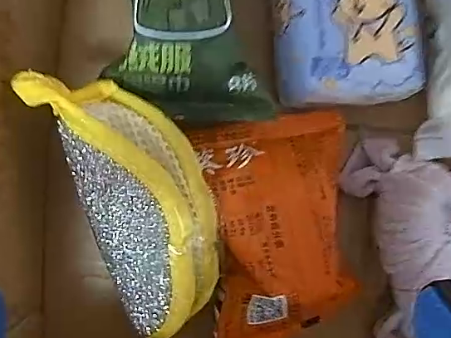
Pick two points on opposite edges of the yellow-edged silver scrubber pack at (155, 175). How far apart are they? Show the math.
Physical span ≈ 5.0 cm
Edge pixels: (84, 211), (196, 155)
Span in the image = √((196 - 84)² + (211 - 155)²) = 125 px
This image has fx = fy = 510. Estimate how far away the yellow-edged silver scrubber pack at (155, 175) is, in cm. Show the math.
Depth = focal length · physical span / span in the image = 510 · 5.0 / 125 = 20.4 cm
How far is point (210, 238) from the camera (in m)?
0.205
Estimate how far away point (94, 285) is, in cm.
24.1
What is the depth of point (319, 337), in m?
0.244
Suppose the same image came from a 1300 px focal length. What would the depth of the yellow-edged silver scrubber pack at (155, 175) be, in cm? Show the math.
Depth = focal length · physical span / span in the image = 1300 · 5.0 / 125 = 52.0 cm
